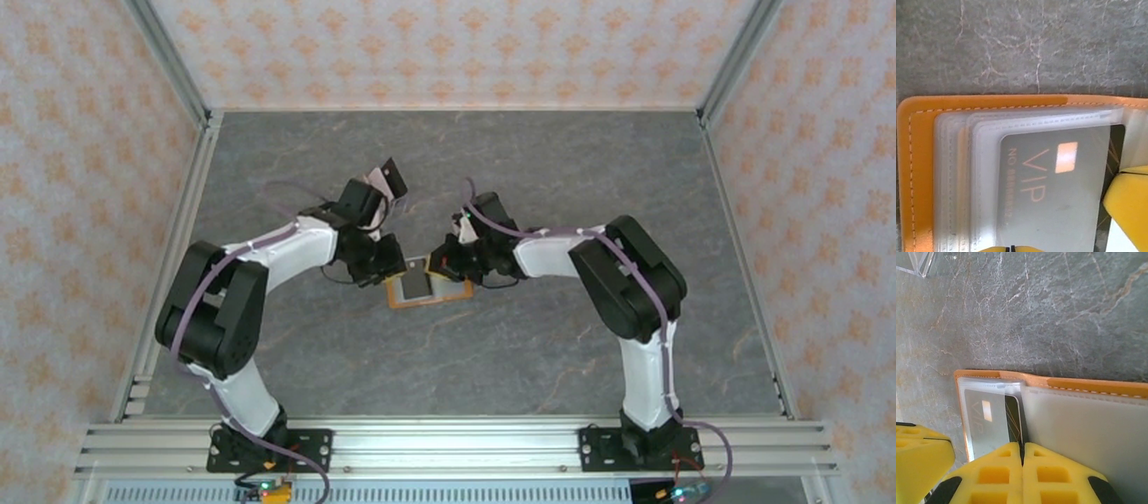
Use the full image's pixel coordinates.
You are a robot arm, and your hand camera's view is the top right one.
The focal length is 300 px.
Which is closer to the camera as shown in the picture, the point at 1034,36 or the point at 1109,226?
the point at 1034,36

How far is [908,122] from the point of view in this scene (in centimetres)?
8.7

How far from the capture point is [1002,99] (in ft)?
0.33

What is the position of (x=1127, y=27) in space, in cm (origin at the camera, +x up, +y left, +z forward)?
(3.6, -3.9, 11.7)

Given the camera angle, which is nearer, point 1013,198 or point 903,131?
point 903,131

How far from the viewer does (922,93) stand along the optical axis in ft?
0.29

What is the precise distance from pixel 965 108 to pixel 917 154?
0.067ft

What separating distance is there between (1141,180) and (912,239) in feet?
0.28

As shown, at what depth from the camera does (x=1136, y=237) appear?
0.11 meters

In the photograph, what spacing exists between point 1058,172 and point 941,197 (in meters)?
0.04

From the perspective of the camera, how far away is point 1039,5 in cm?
9.7

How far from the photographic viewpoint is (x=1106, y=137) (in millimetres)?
123

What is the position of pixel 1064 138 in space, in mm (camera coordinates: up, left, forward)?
(-5, -16, 113)

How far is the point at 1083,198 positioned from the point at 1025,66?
6.1cm

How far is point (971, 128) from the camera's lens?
0.310 ft

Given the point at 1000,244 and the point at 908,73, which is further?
the point at 1000,244

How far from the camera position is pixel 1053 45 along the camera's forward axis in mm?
104
